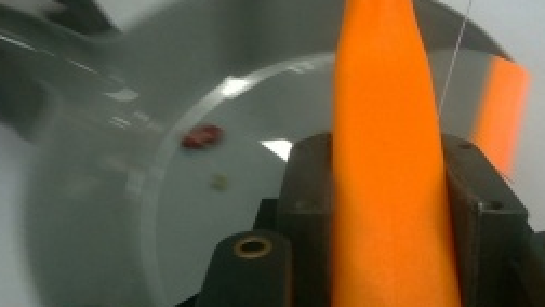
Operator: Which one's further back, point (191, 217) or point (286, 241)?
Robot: Point (191, 217).
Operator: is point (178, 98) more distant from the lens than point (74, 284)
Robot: Yes.
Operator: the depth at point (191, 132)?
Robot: 19.8 centimeters.
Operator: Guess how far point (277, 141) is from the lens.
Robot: 19.1 centimeters.
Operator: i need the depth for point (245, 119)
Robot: 20.0 centimeters.
